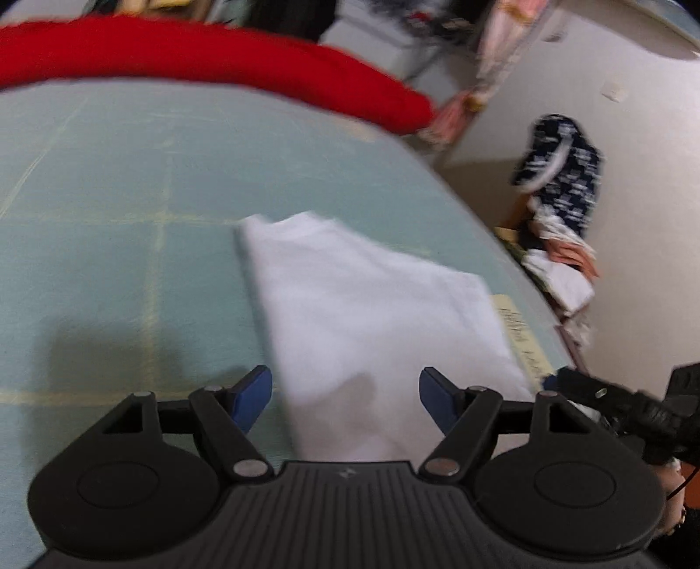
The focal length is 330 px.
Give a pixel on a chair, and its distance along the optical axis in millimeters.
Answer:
[560, 210], 1028 millimeters

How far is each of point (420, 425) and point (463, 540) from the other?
0.545 ft

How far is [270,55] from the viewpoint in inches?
21.29

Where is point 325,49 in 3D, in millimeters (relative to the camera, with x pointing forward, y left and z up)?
(685, 55, 656)

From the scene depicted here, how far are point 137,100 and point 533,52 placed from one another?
1.913 metres

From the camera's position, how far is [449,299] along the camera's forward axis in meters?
0.319

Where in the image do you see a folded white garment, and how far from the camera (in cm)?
[372, 315], 24.5 cm

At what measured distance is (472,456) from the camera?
0.204 feet

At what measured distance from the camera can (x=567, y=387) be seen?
0.249 meters

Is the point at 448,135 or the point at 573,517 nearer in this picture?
the point at 573,517

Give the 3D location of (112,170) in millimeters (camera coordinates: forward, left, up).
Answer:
(233, 222, 118)

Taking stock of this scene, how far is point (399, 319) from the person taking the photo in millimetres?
258

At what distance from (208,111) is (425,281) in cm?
40.7

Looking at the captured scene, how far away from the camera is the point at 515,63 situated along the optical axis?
131.0cm

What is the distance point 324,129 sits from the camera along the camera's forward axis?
562 millimetres

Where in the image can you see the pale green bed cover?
(131,184)

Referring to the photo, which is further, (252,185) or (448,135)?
(448,135)

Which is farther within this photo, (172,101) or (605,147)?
(605,147)

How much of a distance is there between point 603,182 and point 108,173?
164.5 centimetres

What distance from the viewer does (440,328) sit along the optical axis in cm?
27.8
